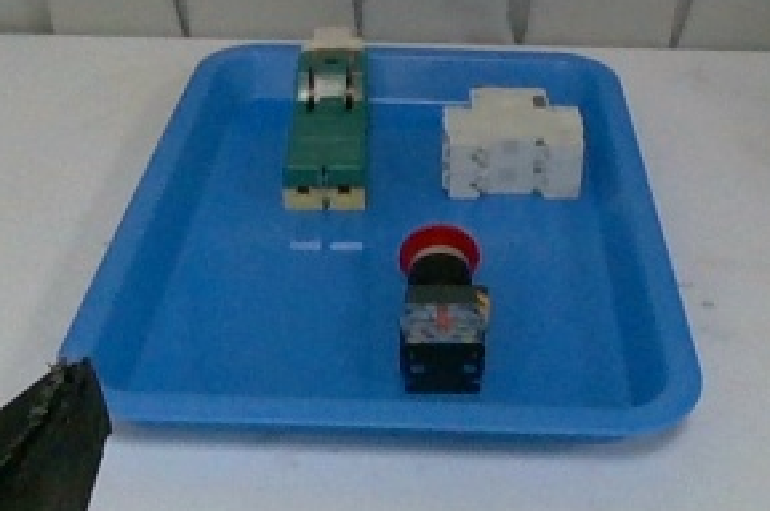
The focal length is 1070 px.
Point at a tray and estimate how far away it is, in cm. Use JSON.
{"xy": [241, 310], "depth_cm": 51.6}
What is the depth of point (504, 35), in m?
0.759
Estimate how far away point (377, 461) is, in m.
0.434
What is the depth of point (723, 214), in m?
0.591
